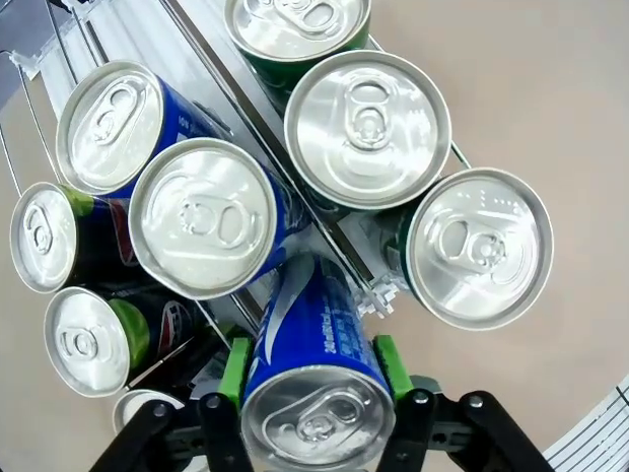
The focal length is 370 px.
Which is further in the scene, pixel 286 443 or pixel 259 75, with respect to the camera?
pixel 259 75

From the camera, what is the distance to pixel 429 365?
0.25m

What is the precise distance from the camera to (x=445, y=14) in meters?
0.24

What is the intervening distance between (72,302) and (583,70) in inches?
15.57

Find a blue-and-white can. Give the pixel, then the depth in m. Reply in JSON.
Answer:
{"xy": [317, 421], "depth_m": 0.101}

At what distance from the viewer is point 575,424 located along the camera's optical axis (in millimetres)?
246

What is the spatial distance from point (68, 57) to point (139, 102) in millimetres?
250

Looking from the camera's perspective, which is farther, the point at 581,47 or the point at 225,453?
the point at 581,47

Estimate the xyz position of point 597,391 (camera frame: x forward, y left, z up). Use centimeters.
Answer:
(24.3, -26.2, -14.3)

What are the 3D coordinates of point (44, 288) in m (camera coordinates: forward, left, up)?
(0.137, 0.127, -0.024)

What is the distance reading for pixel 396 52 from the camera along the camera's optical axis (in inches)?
9.62

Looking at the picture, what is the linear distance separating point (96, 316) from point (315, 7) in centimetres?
14.9

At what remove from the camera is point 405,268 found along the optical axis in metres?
0.11

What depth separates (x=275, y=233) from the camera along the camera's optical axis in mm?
116

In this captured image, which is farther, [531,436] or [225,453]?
[531,436]

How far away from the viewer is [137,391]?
133mm

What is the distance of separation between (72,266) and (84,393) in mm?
59

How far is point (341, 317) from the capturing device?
0.446ft
